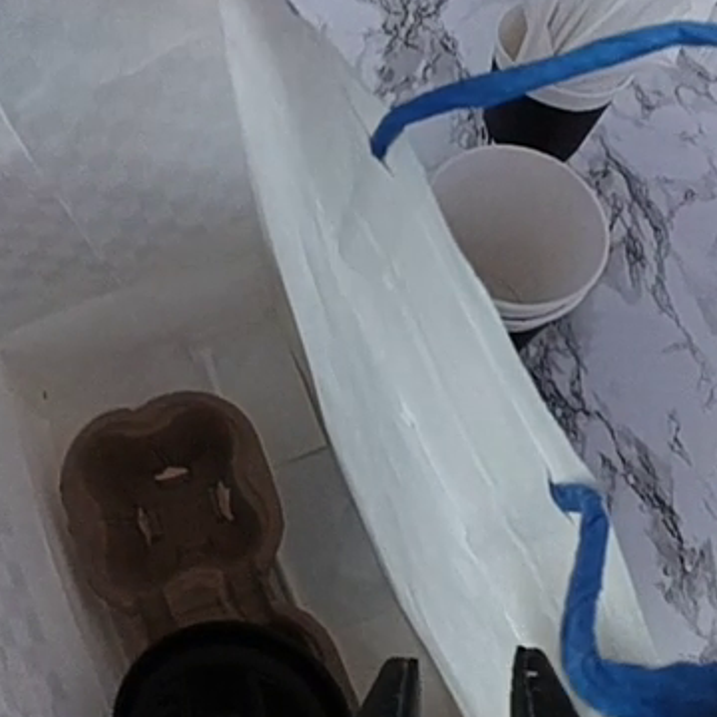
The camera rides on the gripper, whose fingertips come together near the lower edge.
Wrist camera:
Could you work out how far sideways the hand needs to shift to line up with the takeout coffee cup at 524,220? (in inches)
1.4 in to the right
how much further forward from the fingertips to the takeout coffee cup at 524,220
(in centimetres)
28.6 cm
